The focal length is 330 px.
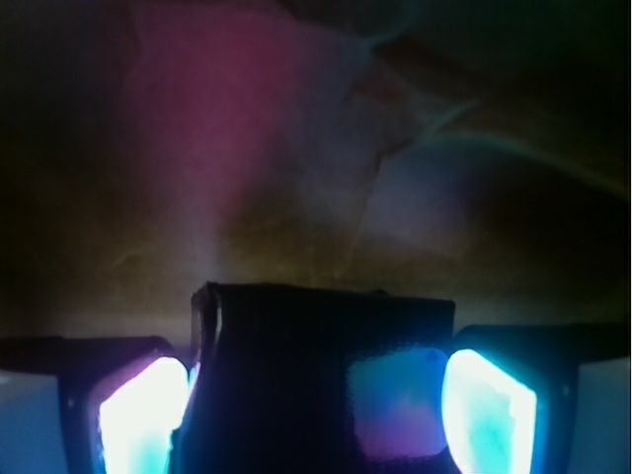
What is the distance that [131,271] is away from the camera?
0.071 m

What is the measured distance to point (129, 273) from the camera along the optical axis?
7.1 centimetres

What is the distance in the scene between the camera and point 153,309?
7.2cm

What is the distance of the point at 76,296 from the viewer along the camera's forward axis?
7.0 cm

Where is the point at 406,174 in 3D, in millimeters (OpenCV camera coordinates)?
(25, -16, 76)

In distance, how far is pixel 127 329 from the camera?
72mm

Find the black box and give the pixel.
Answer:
[325, 385]

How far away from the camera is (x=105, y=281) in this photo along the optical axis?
70 mm

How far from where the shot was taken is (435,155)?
7.6 cm

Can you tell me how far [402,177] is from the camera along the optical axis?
0.248 ft
